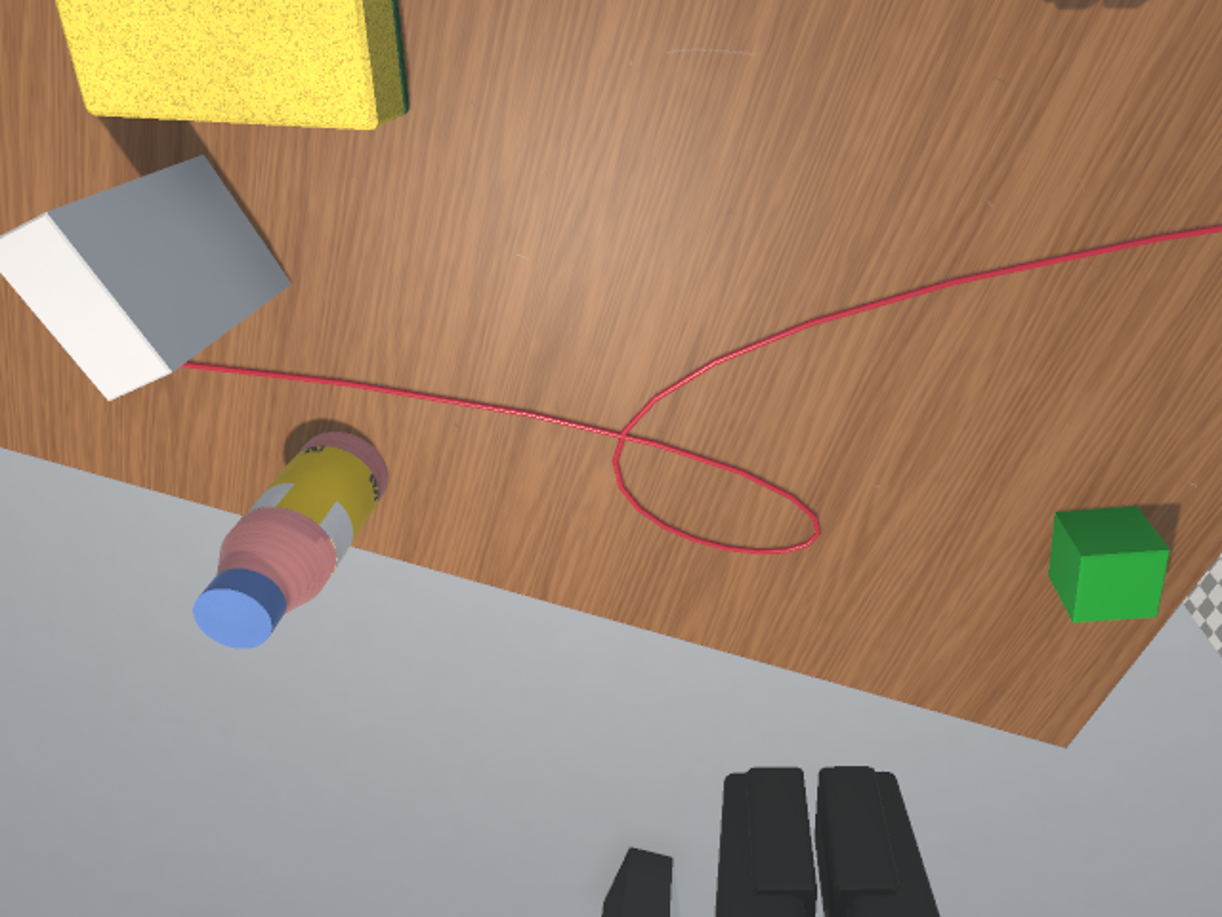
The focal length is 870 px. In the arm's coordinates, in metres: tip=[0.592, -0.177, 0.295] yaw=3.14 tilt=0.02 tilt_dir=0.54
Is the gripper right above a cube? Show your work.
Cube: pixel (1108, 564)
Spot straight below the gripper: (753, 251)
Error right in the image ≈ 0.166 m
Error up in the image ≈ -0.139 m
Image right, in the arm's axes = (cos(yaw), sin(yaw)) = (cos(3.14), sin(3.14)) = (-1.000, 0.002)
Image up, in the arm's axes = (-sin(yaw), cos(yaw)) = (-0.002, -1.000)
Move = error right × image right + error up × image up = 0.166 × (-1.000, 0.002) + (-0.139) × (-0.002, -1.000) = (-0.166, 0.139) m
New position = tip + move = (0.592, -0.177) + (-0.166, 0.139) = (0.426, -0.038) m
Distance to move = √((-0.166)² + 0.139²) = 0.217 m
Lined up (within 0.02 m)? 0.217 ≥ 0.02, so no
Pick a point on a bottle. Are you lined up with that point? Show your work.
Bottle: pixel (291, 539)
Spot straight below the gripper: (753, 251)
Error right in the image ≈ -0.191 m
Error up in the image ≈ -0.093 m
Image right, in the arm's axes = (cos(yaw), sin(yaw)) = (cos(3.14), sin(3.14)) = (-1.000, 0.002)
Image up, in the arm's axes = (-sin(yaw), cos(yaw)) = (-0.002, -1.000)
Move = error right × image right + error up × image up = -0.191 × (-1.000, 0.002) + (-0.093) × (-0.002, -1.000) = (0.191, 0.093) m
New position = tip + move = (0.592, -0.177) + (0.191, 0.093) = (0.783, -0.084) m
Distance to move = √(0.191² + 0.093²) = 0.212 m
Lined up (within 0.02 m)? 0.212 ≥ 0.02, so no
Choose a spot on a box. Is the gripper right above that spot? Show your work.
Box: pixel (140, 274)
Spot straight below the gripper: (753, 251)
Error right in the image ≈ -0.219 m
Error up in the image ≈ 0.019 m, ignoring height (the point only appears below the landing spot because of the viewpoint)
Image right, in the arm's axes = (cos(yaw), sin(yaw)) = (cos(3.14), sin(3.14)) = (-1.000, 0.002)
Image up, in the arm's axes = (-sin(yaw), cos(yaw)) = (-0.002, -1.000)
Move = error right × image right + error up × image up = -0.219 × (-1.000, 0.002) + 0.019 × (-0.002, -1.000) = (0.219, -0.019) m
New position = tip + move = (0.592, -0.177) + (0.219, -0.019) = (0.811, -0.196) m
Distance to move = √(0.219² + (-0.019)²) = 0.220 m
Lined up (within 0.02 m)? 0.220 ≥ 0.02, so no
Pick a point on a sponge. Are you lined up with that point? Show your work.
Sponge: pixel (239, 60)
Spot straight below the gripper: (753, 251)
Error right in the image ≈ -0.184 m
Error up in the image ≈ 0.084 m
Image right, in the arm's axes = (cos(yaw), sin(yaw)) = (cos(3.14), sin(3.14)) = (-1.000, 0.002)
Image up, in the arm's axes = (-sin(yaw), cos(yaw)) = (-0.002, -1.000)
Move = error right × image right + error up × image up = -0.184 × (-1.000, 0.002) + 0.084 × (-0.002, -1.000) = (0.184, -0.084) m
New position = tip + move = (0.592, -0.177) + (0.184, -0.084) = (0.776, -0.261) m
Distance to move = √(0.184² + (-0.084)²) = 0.202 m
Lined up (within 0.02 m)? 0.202 ≥ 0.02, so no
